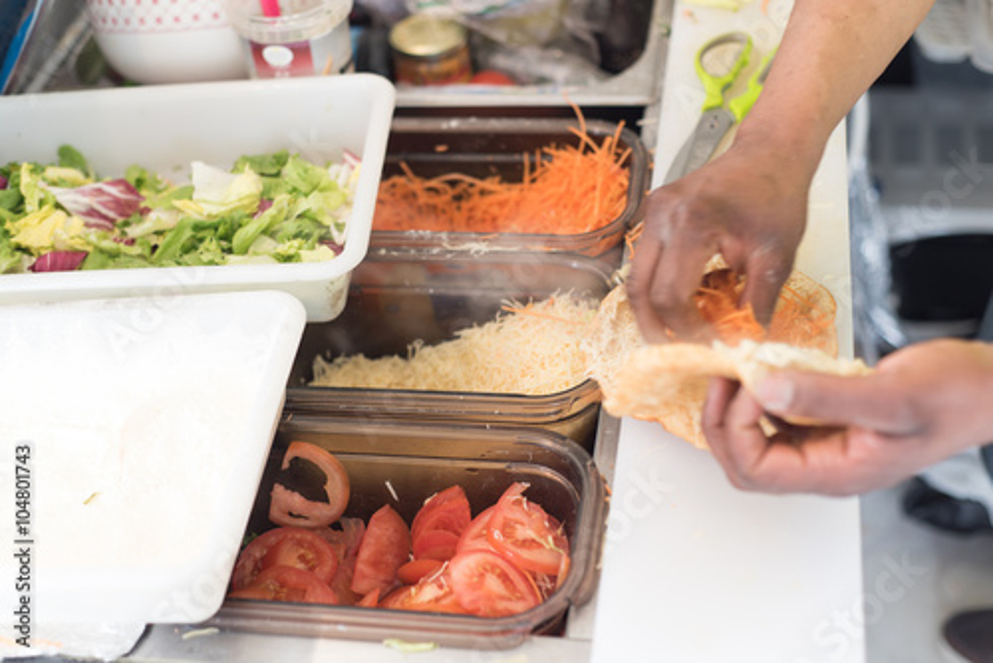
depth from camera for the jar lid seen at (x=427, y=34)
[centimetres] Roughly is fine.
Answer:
123
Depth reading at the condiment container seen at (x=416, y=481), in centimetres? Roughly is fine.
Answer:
94
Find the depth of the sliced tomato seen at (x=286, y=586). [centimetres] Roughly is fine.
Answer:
88
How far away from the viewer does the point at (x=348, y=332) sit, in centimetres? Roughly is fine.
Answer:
109
